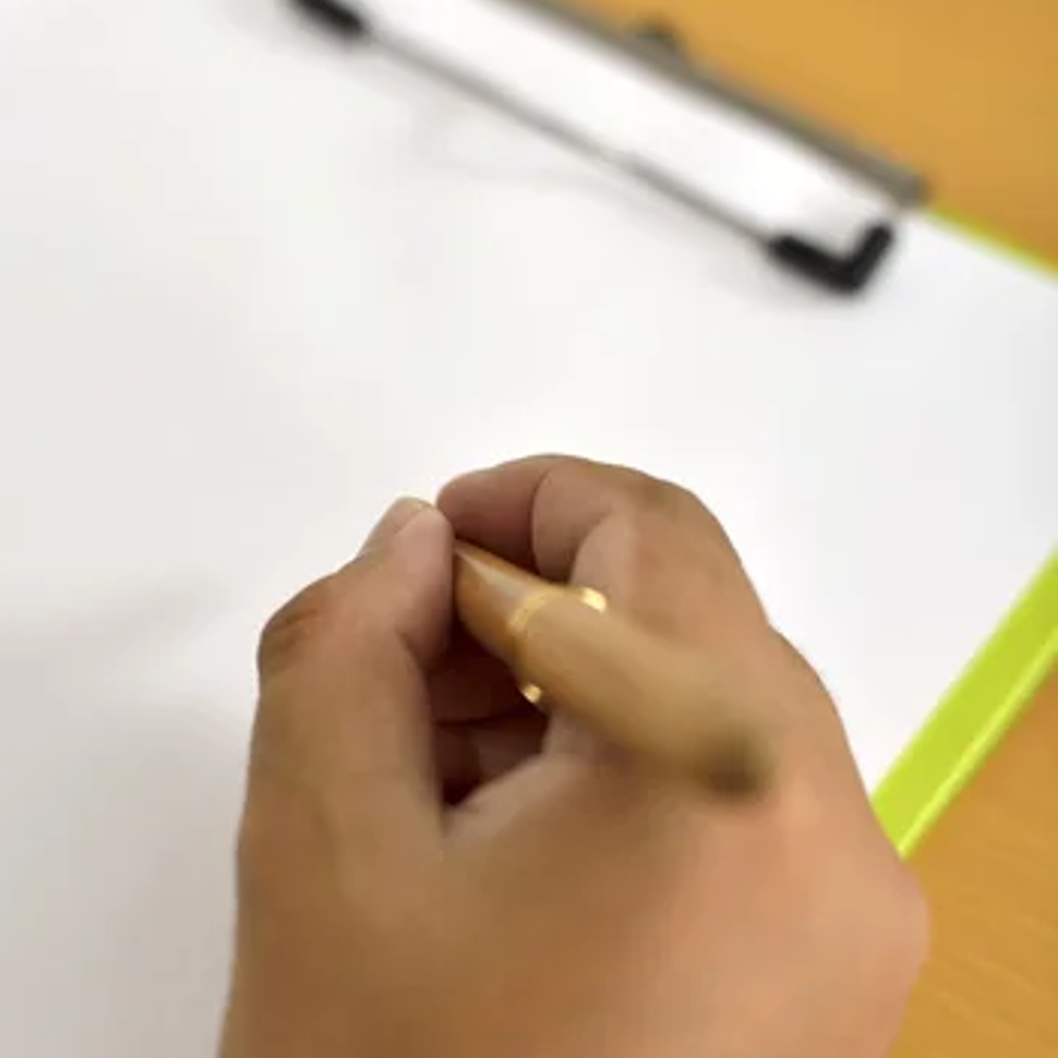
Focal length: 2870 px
Q: Depth check: which is nearer the camera, the clipboard clip lever or the gold pen?
A: Should be the gold pen.
